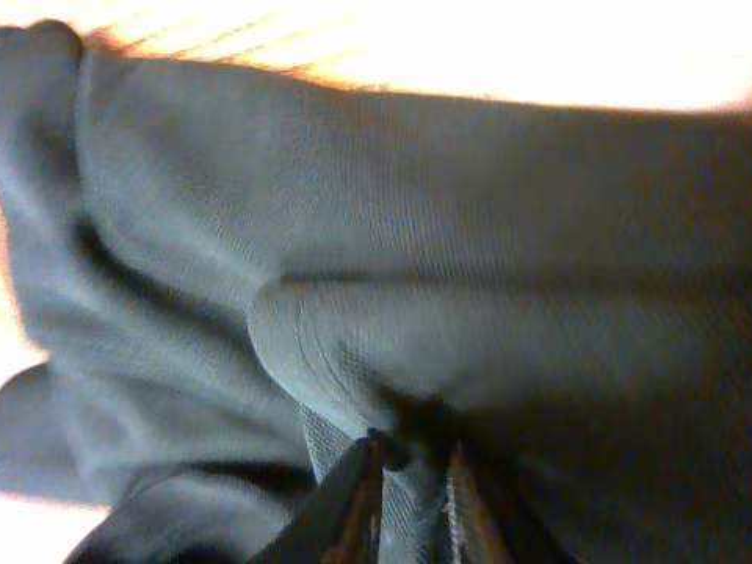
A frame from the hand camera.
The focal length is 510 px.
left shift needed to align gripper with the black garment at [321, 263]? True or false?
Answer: True
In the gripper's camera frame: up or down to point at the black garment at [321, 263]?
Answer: Up
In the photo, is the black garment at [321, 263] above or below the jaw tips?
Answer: Above
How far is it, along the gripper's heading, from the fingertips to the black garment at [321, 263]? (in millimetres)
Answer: 26 mm
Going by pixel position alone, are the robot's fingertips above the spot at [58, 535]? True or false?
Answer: True
